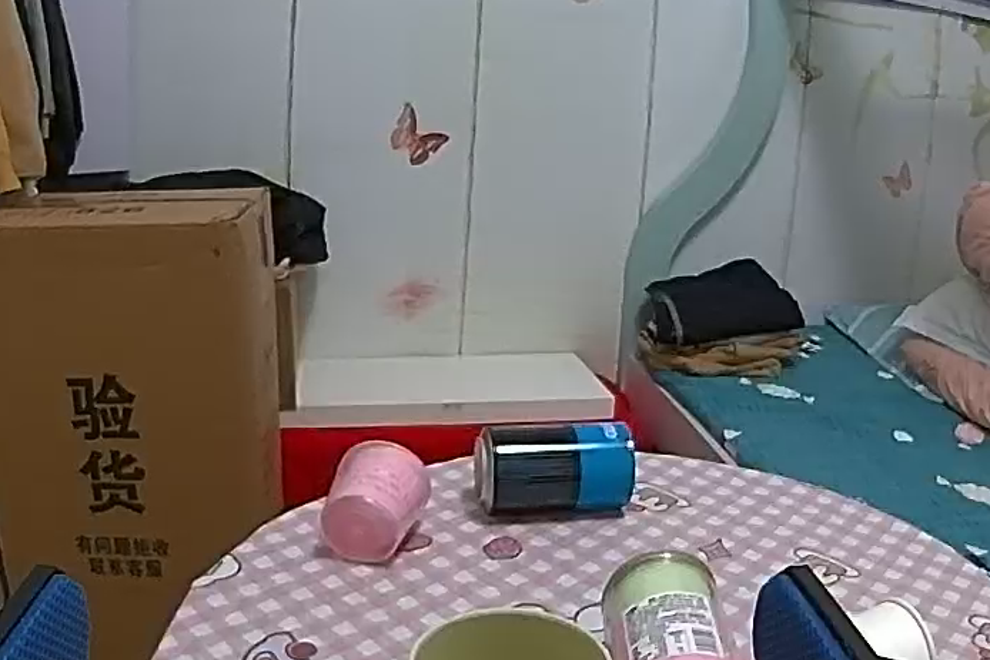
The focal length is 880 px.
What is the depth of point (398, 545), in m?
0.610
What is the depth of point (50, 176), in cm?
162.3
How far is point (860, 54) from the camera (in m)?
1.907
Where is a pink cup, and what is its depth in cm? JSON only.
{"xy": [375, 503], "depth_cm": 57.2}
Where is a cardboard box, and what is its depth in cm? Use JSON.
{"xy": [114, 322], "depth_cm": 118.7}
